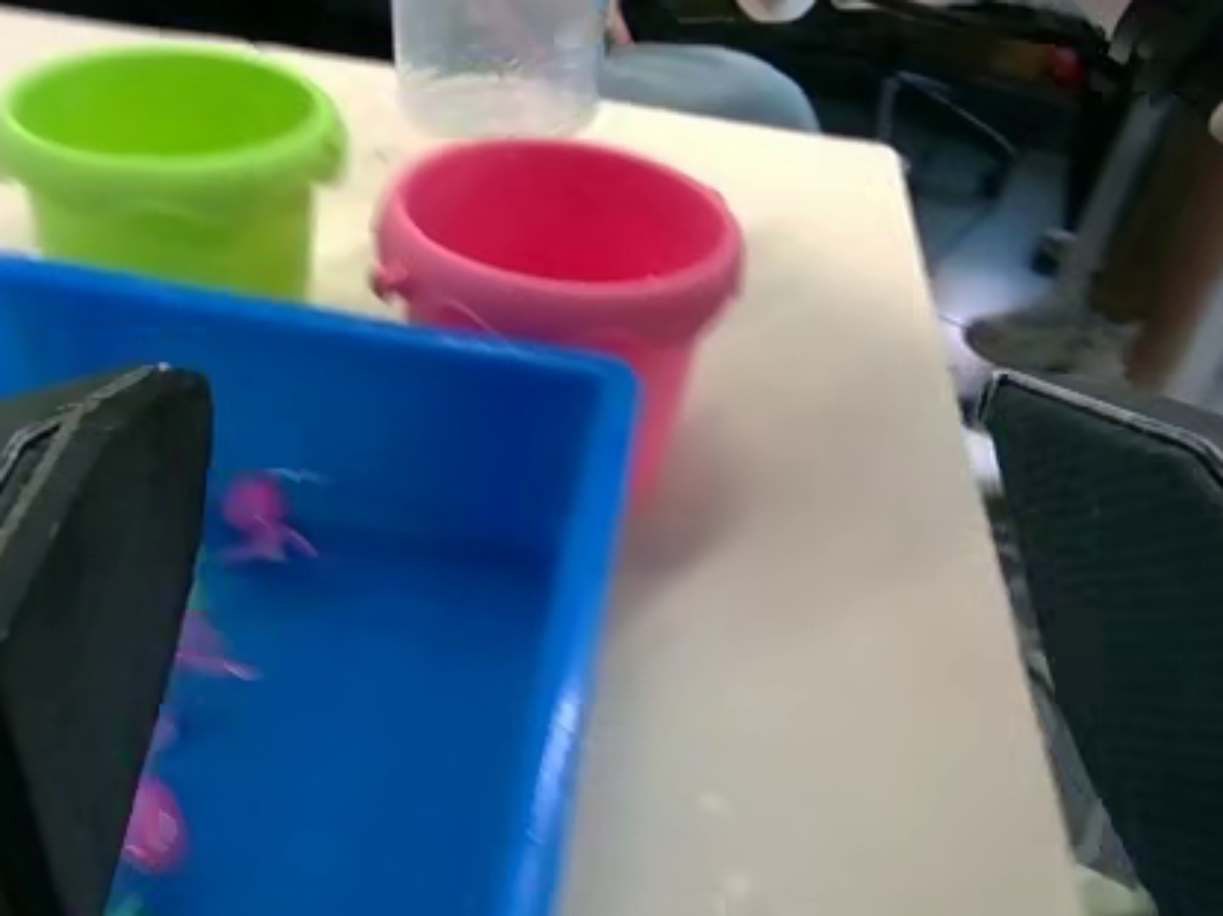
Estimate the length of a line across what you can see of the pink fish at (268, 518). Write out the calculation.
True size ~ 2.6 cm
Opposite edges: (265, 471), (271, 560)
Size in the image = sqrt((271 - 265)**2 + (560 - 471)**2) = 89 px
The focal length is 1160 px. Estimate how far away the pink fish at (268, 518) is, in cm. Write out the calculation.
Depth = focal length * true size / size in the image = 1160 * 2.6 / 89 = 33.9 cm
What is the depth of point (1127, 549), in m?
0.077
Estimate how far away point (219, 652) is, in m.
0.304
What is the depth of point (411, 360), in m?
0.310
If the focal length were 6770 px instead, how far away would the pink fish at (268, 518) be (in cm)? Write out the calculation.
Depth = focal length * true size / size in the image = 6770 * 2.6 / 89 = 197.8 cm
